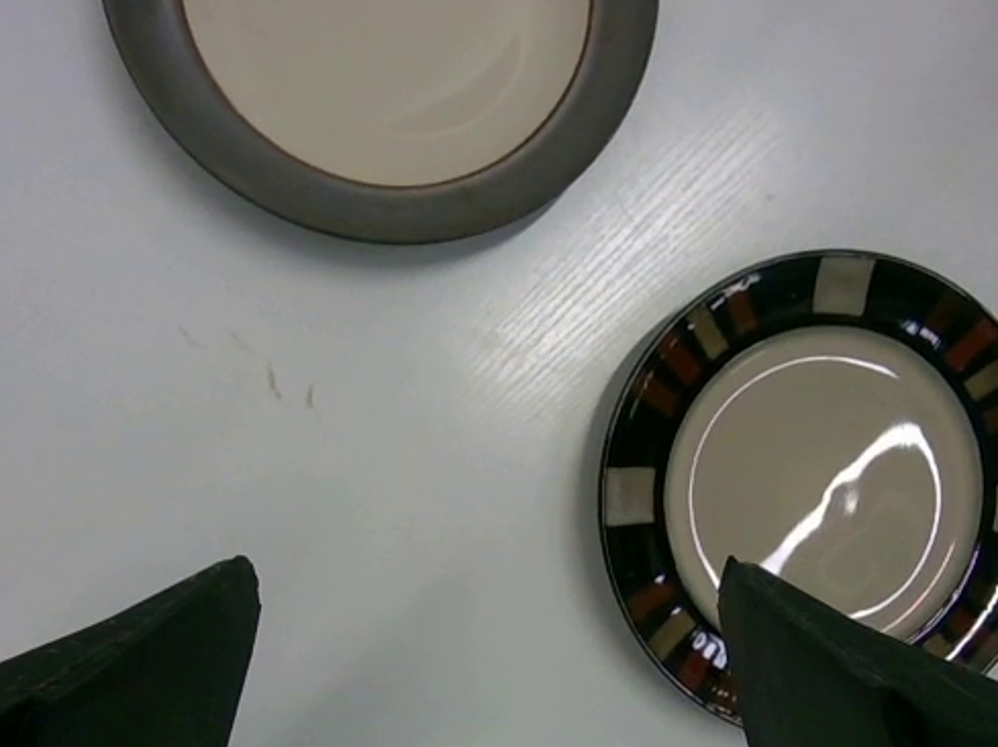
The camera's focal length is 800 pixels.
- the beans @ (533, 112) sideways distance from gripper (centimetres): no beans in this image
